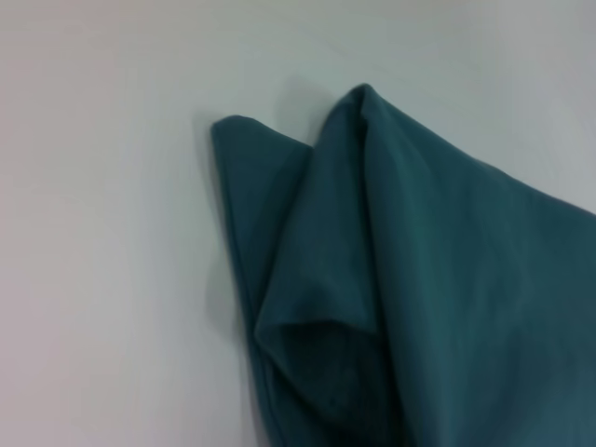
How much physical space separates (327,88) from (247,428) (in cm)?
21.7

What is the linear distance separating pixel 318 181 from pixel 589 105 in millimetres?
513

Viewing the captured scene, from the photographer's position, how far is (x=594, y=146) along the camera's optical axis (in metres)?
0.591

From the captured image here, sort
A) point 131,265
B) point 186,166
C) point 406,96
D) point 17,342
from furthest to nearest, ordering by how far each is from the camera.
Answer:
point 406,96 → point 186,166 → point 131,265 → point 17,342

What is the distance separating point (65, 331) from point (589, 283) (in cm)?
36.4

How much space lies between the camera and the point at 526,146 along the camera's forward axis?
48.6cm

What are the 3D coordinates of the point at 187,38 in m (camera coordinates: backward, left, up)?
(-0.301, 0.055, 0.100)

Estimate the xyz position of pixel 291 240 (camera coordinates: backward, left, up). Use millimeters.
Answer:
(-260, 0, -6)

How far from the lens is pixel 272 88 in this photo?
1.049 feet

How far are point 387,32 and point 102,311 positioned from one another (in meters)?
0.336

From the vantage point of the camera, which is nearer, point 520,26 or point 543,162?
point 543,162

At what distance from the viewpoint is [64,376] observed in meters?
0.186

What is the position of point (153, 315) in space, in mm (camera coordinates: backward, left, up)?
(-212, 52, -33)

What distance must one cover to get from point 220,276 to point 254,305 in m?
0.019

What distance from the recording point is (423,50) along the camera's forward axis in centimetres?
46.6

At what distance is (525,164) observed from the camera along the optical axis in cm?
46.5

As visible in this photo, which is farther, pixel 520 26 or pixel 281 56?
pixel 520 26

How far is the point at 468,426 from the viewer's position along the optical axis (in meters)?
0.270

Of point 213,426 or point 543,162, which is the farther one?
point 543,162

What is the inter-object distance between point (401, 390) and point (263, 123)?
15.1 centimetres

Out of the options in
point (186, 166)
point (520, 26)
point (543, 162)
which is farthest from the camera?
point (520, 26)

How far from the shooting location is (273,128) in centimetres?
30.4

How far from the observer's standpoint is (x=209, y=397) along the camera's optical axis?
0.689 ft
